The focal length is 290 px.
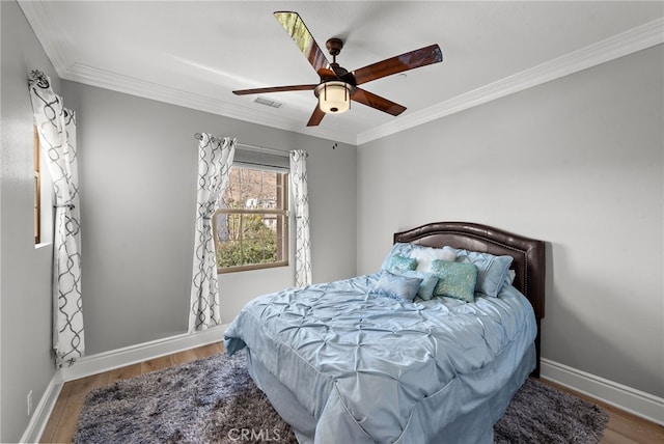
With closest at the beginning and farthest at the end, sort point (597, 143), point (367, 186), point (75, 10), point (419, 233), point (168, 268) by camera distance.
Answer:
1. point (75, 10)
2. point (597, 143)
3. point (168, 268)
4. point (419, 233)
5. point (367, 186)

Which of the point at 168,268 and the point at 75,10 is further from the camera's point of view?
the point at 168,268

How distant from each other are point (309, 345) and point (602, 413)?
2195 mm

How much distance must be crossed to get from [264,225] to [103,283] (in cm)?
172

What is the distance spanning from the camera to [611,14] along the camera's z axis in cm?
190

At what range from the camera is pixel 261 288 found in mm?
3668

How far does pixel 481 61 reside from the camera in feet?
8.02

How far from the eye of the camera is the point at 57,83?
2422mm

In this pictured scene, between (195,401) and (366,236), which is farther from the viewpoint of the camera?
(366,236)

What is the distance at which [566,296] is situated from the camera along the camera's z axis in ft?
8.04

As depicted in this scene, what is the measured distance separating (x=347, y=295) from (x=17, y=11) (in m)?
2.84

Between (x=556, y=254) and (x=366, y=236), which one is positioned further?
(x=366, y=236)

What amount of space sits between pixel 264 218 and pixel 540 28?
3.19 metres

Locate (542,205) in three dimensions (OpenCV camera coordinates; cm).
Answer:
(188, -14, 259)

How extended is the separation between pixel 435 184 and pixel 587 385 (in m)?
2.25

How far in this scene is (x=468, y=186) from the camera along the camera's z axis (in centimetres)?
315

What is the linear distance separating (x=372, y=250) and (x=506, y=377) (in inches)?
99.4

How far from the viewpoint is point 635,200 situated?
83.8 inches

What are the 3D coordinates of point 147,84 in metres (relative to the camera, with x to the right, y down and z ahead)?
(-1.77, -1.32, 2.79)

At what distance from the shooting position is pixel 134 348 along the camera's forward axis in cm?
281

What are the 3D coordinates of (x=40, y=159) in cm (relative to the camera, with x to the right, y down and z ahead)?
(-223, -48, 223)

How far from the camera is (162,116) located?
2.95 meters

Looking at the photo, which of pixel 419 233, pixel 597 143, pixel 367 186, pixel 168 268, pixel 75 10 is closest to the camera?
pixel 75 10
